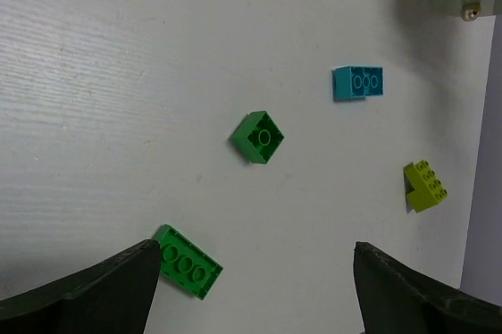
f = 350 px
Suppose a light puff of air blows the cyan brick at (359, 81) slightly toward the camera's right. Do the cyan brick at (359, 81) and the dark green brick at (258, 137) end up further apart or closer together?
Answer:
Further apart.
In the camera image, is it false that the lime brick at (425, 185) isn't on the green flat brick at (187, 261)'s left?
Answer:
No.
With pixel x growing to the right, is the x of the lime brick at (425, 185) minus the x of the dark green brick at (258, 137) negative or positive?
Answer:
Positive.
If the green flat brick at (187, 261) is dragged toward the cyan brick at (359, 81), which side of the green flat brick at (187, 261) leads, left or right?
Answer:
Right.
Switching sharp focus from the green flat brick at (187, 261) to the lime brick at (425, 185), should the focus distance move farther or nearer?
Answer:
Farther.
